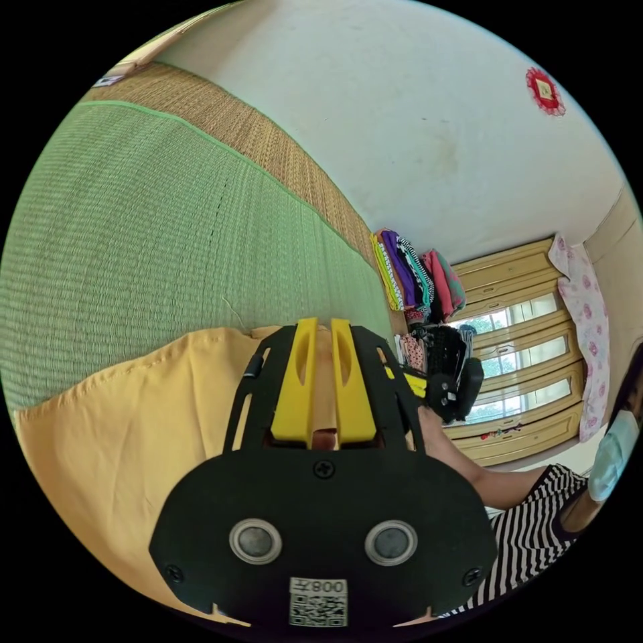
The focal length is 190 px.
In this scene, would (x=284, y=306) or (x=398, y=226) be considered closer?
(x=284, y=306)

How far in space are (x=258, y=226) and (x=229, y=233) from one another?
0.156ft

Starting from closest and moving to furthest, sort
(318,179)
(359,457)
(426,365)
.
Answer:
(359,457)
(318,179)
(426,365)

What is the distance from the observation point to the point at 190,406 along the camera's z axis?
9.2cm

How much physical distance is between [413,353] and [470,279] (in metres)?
0.905

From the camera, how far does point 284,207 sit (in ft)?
0.817

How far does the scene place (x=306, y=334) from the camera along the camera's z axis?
4.27 inches

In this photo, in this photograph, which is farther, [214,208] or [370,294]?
[370,294]

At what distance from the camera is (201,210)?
13.7 centimetres

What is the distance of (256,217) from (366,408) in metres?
0.232

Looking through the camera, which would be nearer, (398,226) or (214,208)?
(214,208)

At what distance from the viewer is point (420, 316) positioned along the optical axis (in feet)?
2.795

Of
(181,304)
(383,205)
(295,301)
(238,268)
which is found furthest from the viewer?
(383,205)

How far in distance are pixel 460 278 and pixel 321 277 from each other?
122.5cm

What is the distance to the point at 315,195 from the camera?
349mm

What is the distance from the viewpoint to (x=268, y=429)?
62 mm

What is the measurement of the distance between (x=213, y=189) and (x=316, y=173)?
1.119 feet

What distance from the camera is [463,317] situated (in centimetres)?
102.5

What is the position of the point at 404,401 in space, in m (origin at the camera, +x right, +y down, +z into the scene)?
(0.034, 0.032, 0.072)

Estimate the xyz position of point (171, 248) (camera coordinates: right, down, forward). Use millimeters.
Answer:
(-121, -61, 113)

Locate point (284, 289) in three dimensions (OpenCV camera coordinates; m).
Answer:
(-0.047, -0.043, 0.217)

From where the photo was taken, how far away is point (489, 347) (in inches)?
36.40

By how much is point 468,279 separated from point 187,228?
142.5cm
